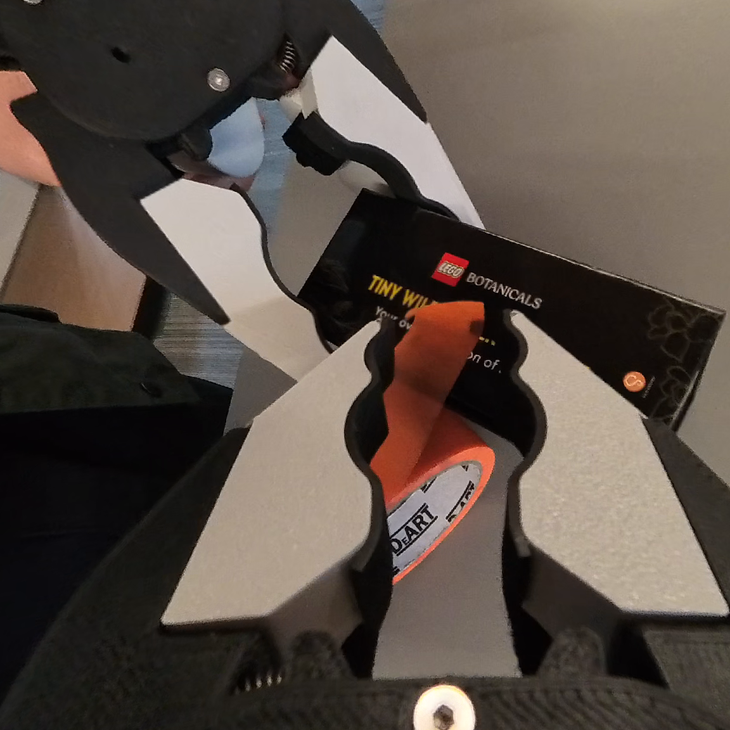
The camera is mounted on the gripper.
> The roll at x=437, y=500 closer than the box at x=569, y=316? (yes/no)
No.
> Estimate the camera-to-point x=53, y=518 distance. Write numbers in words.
Thirty-three centimetres.
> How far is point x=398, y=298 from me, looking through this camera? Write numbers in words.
Seventeen centimetres.
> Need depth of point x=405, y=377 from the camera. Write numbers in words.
Sixteen centimetres.
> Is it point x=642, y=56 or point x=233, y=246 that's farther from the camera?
Point x=642, y=56.
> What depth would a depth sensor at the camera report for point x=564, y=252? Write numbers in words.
Twenty-seven centimetres.
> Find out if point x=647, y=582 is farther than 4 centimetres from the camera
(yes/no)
Yes.
